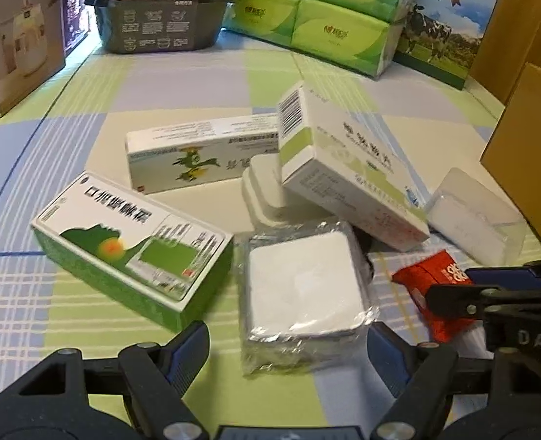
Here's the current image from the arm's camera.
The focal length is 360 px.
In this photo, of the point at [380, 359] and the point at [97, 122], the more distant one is the point at [97, 122].
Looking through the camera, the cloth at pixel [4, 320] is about 17.0 cm away.
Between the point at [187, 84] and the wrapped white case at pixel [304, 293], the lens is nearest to the wrapped white case at pixel [304, 293].
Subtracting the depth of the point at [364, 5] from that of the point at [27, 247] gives -19.2 cm.
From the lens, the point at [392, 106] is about 41.2 cm away.
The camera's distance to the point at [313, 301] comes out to 17.6 cm.
